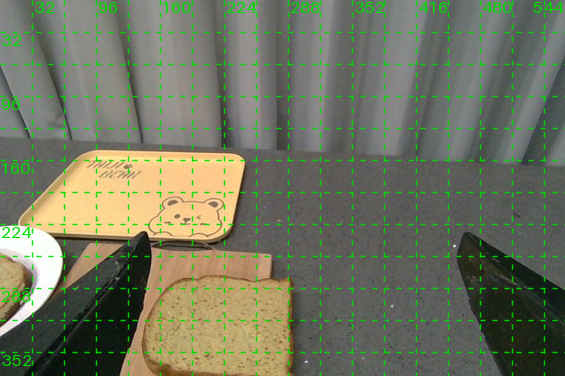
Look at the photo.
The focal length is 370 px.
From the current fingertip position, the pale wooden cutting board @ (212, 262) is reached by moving 7.6 centimetres left, 27.2 centimetres down and 25.7 centimetres forward.
